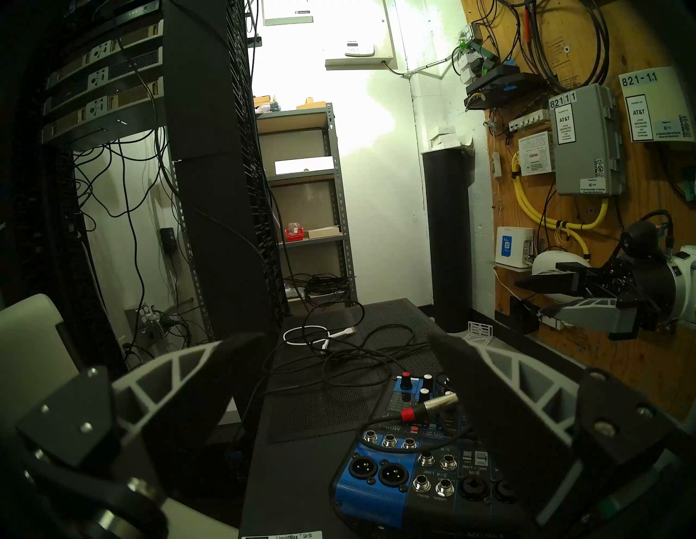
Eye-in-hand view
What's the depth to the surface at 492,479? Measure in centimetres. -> 16.1 centimetres
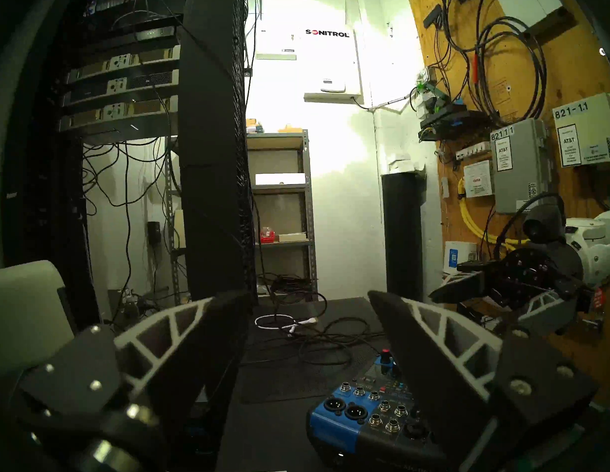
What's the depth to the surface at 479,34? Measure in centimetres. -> 95.8 centimetres
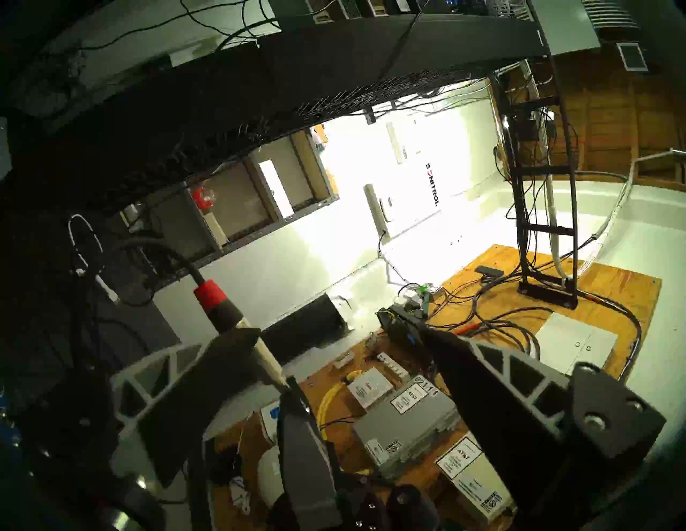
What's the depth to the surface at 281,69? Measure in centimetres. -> 43.1 centimetres
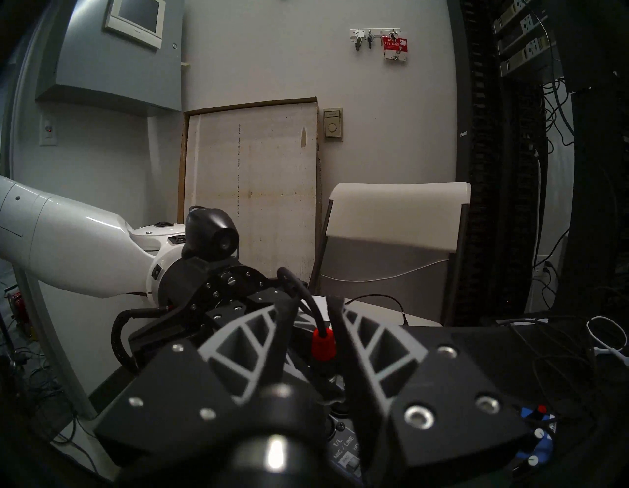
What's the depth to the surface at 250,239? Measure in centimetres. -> 101.7 centimetres
